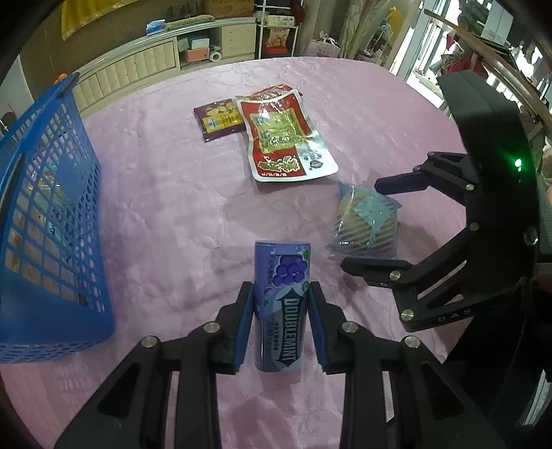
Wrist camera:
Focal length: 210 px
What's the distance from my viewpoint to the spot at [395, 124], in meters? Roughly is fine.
0.27 meters or so.
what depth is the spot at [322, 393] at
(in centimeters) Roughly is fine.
I'd say 11 centimeters.
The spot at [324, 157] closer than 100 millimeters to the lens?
nope
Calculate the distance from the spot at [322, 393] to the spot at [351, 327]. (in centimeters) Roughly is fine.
Around 8 centimeters, point to point.
